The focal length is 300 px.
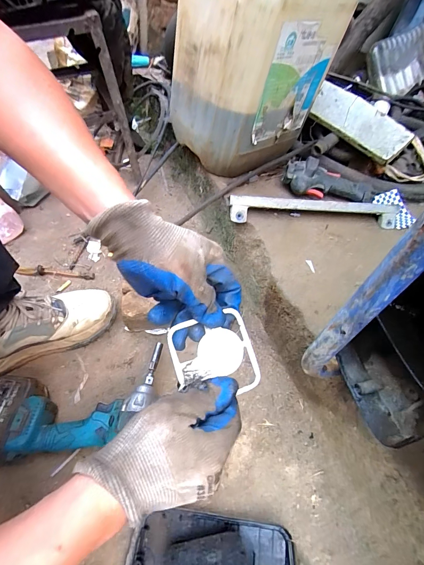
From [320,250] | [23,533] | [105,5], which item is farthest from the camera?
[105,5]

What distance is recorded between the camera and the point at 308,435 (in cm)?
45.3

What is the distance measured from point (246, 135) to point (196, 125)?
0.112 meters

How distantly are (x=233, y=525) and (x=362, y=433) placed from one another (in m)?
0.205

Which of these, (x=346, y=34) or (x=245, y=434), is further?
(x=346, y=34)

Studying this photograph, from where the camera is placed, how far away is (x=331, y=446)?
43.5 cm

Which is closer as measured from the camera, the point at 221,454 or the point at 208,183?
the point at 221,454

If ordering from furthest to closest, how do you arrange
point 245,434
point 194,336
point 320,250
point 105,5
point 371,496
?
1. point 105,5
2. point 320,250
3. point 245,434
4. point 371,496
5. point 194,336

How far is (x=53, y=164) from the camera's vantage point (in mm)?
237

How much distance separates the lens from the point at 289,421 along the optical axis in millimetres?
469

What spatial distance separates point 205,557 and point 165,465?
250 mm

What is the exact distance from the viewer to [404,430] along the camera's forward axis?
0.958 ft

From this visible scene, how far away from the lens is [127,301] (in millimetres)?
528

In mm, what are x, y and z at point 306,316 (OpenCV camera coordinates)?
(144, 53, 455)

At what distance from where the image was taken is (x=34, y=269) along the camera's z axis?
64.3 centimetres

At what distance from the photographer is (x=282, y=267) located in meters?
0.507

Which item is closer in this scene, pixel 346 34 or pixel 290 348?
pixel 290 348

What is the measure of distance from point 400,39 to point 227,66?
1.540ft

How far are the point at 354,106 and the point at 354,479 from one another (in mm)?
668

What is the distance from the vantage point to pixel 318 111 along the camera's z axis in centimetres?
62.0

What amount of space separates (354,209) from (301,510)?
0.497 m

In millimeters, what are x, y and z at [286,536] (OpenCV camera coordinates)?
(93, 319, 373)

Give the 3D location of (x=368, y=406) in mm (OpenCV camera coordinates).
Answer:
(168, 133, 319)
